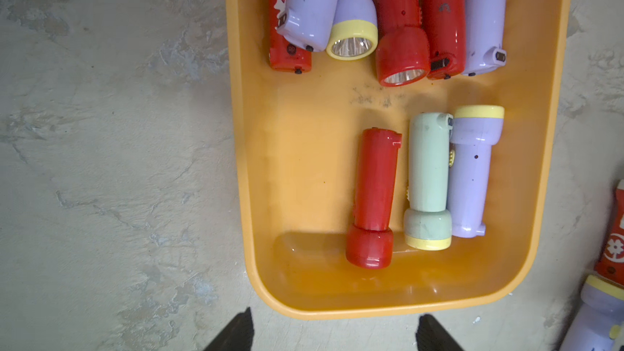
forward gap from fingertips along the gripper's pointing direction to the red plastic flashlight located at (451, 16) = 0.182 m
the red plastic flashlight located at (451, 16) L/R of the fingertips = right
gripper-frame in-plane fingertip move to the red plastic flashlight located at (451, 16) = 0.095 m right / 0.118 m up
